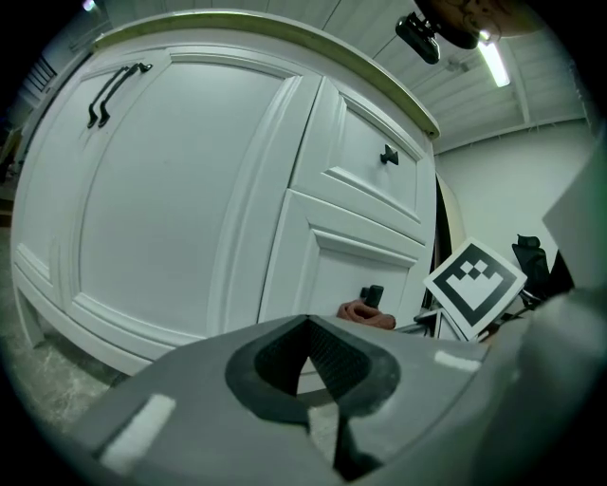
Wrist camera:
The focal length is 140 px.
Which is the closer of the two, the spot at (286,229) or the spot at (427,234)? spot at (286,229)
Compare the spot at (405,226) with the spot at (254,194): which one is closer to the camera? spot at (254,194)
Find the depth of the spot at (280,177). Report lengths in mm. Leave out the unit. 140
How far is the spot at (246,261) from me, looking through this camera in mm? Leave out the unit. 131
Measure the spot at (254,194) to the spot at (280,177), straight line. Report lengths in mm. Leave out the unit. 33
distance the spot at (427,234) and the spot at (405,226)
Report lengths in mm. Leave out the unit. 94
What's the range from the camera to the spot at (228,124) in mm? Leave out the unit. 121
